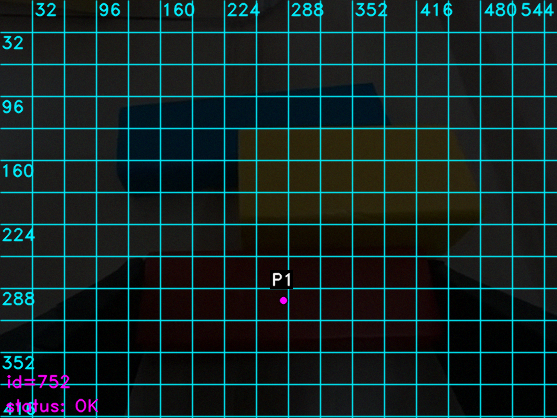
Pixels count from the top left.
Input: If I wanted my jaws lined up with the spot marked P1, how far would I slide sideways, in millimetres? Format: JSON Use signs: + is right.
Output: {"right_mm": -3}
